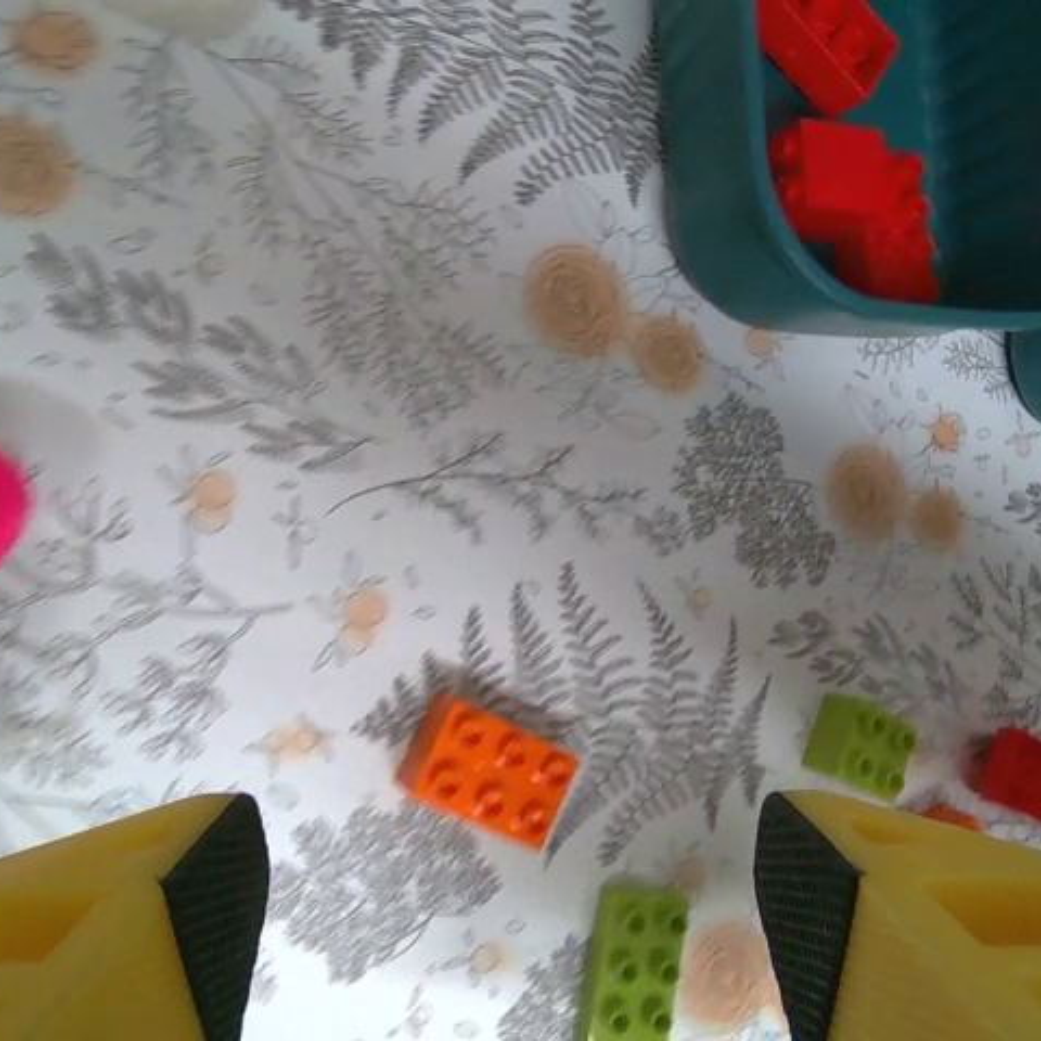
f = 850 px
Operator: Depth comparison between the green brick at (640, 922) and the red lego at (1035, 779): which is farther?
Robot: That would be the red lego.
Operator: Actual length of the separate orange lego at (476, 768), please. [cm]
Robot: Best guess, 5.1 centimetres.
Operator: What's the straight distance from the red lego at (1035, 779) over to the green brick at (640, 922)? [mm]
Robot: Straight line: 184 millimetres.
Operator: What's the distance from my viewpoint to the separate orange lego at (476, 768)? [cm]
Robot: Roughly 25.5 centimetres from the viewpoint.
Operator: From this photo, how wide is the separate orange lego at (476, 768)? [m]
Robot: Approximately 0.031 metres.
